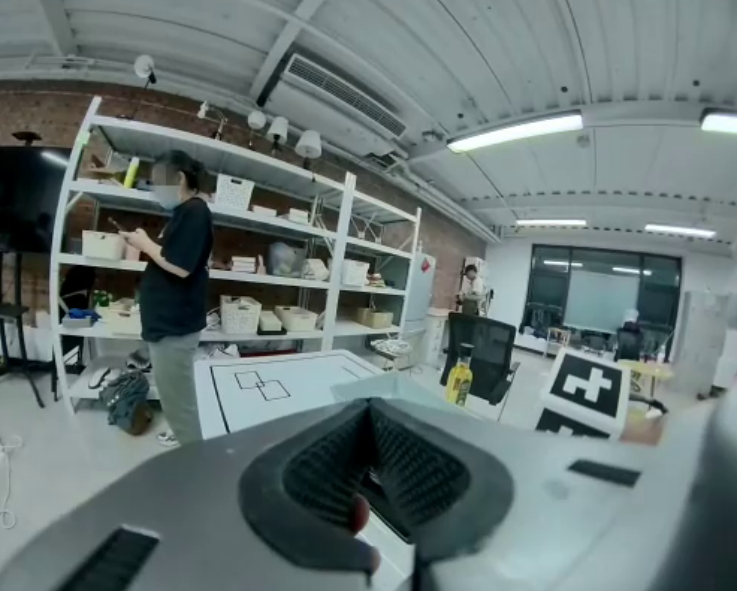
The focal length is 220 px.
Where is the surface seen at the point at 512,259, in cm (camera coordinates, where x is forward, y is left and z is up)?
(490.9, -344.8, 84.6)

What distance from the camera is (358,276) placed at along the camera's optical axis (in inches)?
78.38

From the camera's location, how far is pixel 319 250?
2.38 m

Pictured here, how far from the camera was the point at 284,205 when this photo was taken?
211.5 centimetres

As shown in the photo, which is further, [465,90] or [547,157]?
[547,157]

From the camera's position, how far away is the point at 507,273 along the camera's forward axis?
16.311ft

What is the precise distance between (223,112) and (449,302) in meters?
4.66

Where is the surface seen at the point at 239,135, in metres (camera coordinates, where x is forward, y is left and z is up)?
(1.716, 1.232, 1.545)

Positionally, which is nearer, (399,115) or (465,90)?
(465,90)

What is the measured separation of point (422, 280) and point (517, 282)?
137.28 inches

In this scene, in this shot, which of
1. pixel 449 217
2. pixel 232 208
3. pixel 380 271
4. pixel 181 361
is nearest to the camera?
pixel 181 361

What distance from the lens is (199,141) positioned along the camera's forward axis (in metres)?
1.06

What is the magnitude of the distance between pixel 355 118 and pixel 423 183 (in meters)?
1.33

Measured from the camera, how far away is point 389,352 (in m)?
2.11

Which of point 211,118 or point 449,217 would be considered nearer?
point 211,118

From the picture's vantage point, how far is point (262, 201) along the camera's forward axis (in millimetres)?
1967

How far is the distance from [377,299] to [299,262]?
1.39 metres

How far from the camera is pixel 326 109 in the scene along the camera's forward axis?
1660 mm

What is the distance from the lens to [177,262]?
26.17 inches

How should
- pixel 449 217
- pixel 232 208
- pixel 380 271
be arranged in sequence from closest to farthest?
pixel 232 208
pixel 380 271
pixel 449 217

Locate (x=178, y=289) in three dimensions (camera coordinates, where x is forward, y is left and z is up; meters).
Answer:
(0.731, 0.746, 0.020)

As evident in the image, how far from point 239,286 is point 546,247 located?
5998mm

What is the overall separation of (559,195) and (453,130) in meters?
2.15
